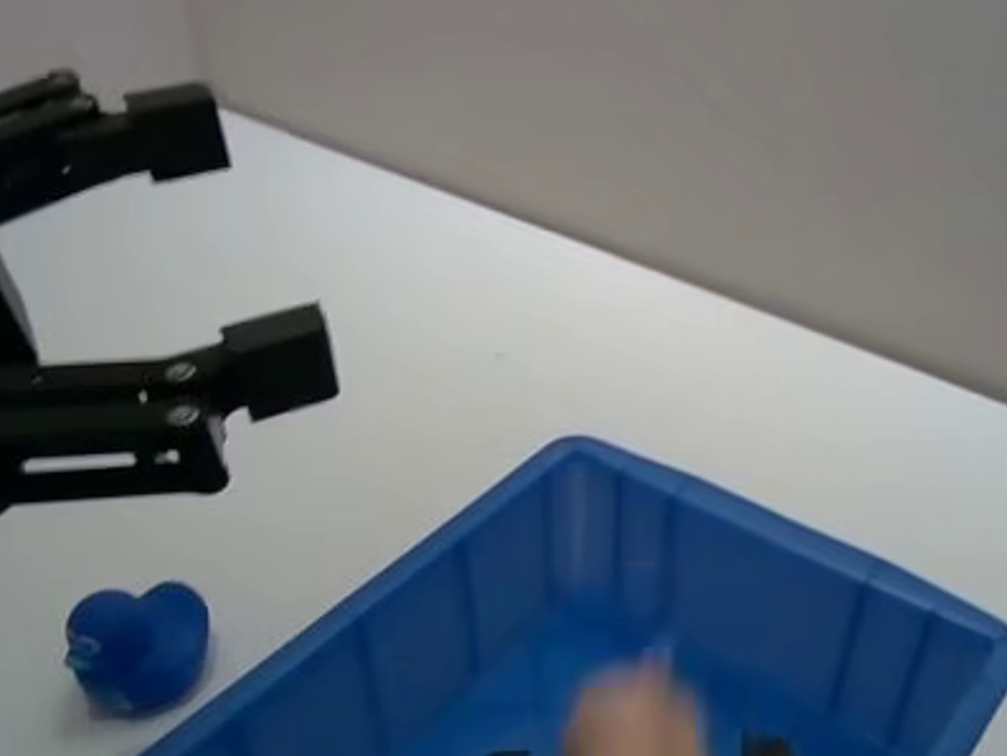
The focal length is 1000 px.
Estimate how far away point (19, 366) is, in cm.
17.1
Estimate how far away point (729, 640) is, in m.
0.371
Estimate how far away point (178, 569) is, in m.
0.421
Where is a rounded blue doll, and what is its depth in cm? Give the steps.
Location: (140, 648)
Opposite edges: (132, 594), (148, 714)
Span in the image = sqrt((148 - 132)**2 + (714 - 594)**2) = 121 px
Actual span ~ 4.5 cm
Distance from the camera = focal length * actual span / span in the image = 1000 * 4.5 / 121 = 37.2 cm
